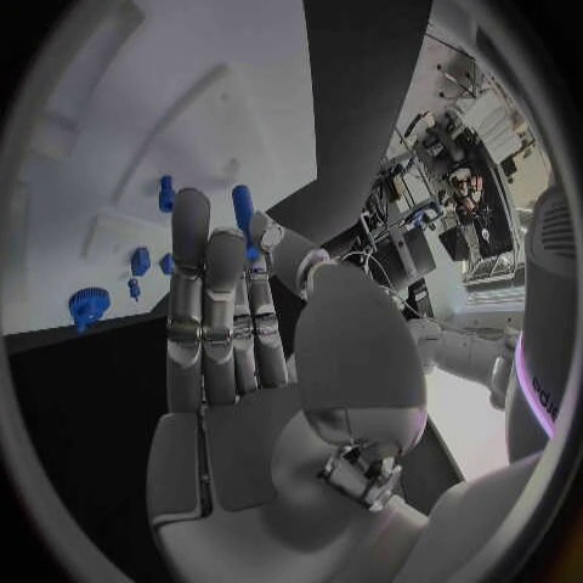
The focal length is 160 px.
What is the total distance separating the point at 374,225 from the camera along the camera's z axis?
1.548 meters

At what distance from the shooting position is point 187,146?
85 mm

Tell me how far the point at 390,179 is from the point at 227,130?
1.309 m

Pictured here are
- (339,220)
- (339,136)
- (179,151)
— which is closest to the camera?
(179,151)

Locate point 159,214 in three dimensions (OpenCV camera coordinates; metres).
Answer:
(-0.120, -0.056, 0.117)

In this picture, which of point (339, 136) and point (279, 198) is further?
point (279, 198)

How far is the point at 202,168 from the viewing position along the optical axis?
108 millimetres

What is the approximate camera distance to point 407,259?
3.042ft

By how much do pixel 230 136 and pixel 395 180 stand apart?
4.231ft

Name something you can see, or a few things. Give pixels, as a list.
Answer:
- blue peg (243, 207)
- gear (88, 305)

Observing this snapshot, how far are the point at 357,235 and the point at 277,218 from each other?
4.009 ft

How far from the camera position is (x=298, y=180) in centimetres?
19.7

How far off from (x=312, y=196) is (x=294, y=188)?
0.059 m

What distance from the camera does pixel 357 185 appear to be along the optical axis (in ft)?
0.959

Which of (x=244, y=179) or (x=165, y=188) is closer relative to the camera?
(x=165, y=188)

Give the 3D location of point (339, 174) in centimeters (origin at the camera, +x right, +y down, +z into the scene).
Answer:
(8.2, -14.9, 22.9)

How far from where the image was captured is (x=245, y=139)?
0.355ft

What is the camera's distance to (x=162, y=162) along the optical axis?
8.1 centimetres
